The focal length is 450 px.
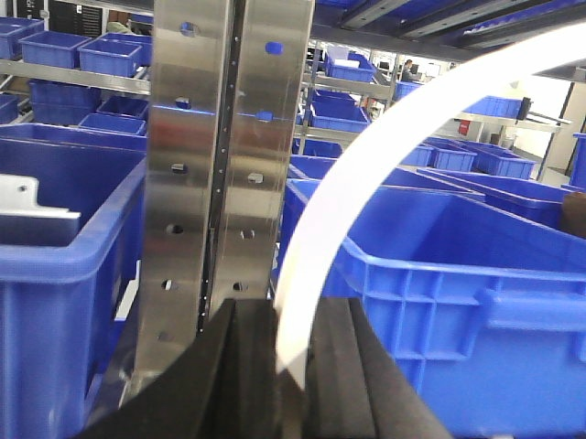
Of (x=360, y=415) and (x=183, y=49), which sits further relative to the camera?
(x=183, y=49)

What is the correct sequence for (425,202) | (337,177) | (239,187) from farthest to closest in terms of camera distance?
1. (425,202)
2. (239,187)
3. (337,177)

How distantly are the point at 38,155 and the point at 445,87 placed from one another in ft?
2.247

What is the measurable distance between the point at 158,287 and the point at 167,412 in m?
0.302

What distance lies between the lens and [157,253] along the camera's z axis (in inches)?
13.83

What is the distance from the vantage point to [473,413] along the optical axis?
0.405m

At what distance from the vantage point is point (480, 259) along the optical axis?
0.693 m

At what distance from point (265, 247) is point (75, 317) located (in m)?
0.141

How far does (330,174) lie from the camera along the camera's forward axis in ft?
0.372

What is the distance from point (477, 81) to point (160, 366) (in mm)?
354

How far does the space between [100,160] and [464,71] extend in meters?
0.653

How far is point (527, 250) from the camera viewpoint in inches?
23.74

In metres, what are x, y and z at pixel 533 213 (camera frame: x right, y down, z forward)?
(0.481, 0.027, 0.873)

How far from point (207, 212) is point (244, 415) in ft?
0.899

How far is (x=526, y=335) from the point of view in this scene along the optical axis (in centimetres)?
39.4

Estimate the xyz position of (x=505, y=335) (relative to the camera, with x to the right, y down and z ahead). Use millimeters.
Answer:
(192, 117, 391)

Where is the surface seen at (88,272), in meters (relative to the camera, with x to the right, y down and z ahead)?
(-0.114, 0.043, 0.268)

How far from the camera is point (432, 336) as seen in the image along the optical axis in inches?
14.91

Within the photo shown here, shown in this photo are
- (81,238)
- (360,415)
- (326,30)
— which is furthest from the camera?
(326,30)

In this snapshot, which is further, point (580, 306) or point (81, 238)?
point (580, 306)

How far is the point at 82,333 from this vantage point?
0.979 ft

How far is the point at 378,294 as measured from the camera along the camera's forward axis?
0.362 metres

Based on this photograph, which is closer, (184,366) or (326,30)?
(184,366)
